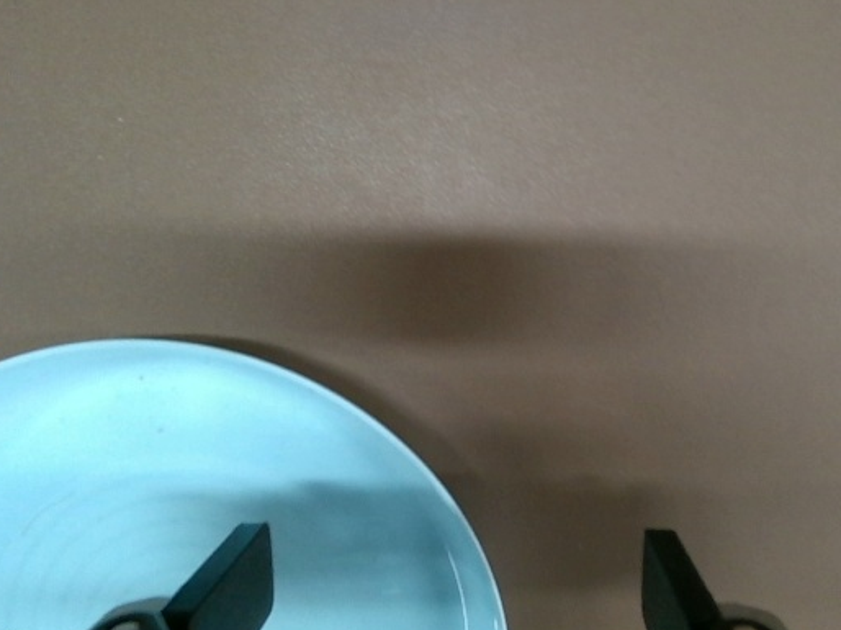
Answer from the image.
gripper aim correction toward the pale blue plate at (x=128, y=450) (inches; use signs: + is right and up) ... [-3.6, 0.8]
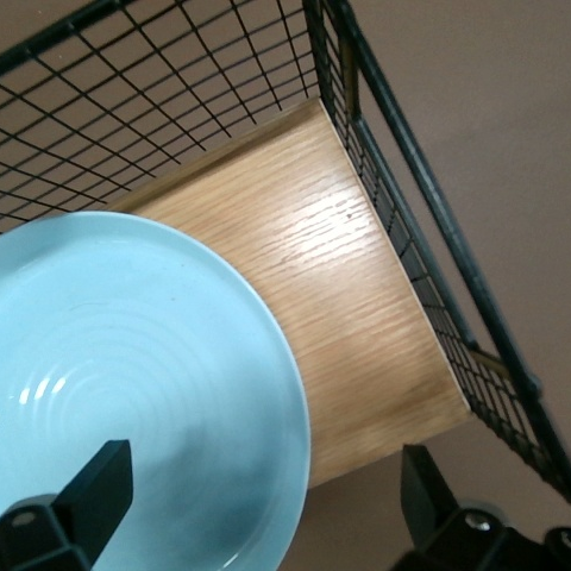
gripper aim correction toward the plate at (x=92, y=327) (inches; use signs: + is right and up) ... [-3.3, 1.4]
